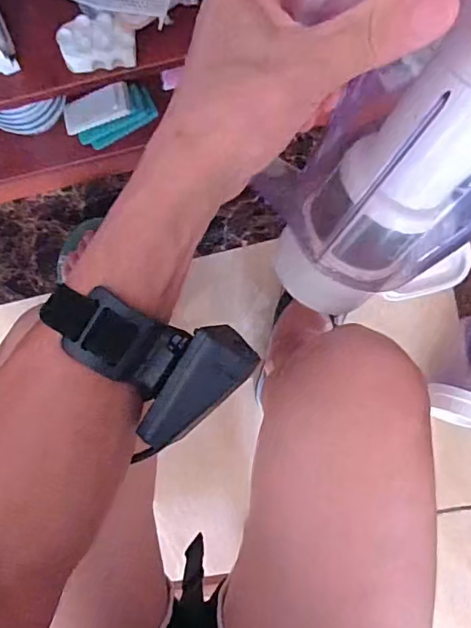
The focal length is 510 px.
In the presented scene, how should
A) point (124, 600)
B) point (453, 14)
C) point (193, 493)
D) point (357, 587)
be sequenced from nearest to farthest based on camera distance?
point (453, 14) → point (357, 587) → point (124, 600) → point (193, 493)

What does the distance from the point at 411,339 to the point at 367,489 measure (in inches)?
22.47

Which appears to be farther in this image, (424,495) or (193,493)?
(193,493)

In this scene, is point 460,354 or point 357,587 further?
point 460,354

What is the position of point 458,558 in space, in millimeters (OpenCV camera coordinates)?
(360, 409, 849)

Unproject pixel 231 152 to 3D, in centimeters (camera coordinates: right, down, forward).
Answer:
(-0.4, -7.2, 24.9)

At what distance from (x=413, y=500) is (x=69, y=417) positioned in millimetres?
215

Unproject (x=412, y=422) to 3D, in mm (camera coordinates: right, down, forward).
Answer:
(105, 70, 324)

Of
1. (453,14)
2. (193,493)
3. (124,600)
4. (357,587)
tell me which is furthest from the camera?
(193,493)

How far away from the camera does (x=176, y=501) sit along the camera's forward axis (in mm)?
812

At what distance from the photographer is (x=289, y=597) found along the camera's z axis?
0.344 m

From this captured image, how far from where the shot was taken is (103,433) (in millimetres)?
252

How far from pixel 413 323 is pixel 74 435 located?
69.9 centimetres

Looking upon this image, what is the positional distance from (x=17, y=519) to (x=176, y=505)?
2.053ft

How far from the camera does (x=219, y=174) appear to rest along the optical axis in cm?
25.3

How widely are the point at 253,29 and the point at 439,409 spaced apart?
2.163 feet

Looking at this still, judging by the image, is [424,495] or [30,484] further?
[424,495]

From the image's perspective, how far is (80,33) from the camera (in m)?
0.493

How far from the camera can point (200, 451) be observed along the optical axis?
832 mm

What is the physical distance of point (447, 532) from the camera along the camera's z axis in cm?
84.0

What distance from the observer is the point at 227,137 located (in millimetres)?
246

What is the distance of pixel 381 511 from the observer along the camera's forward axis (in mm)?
311
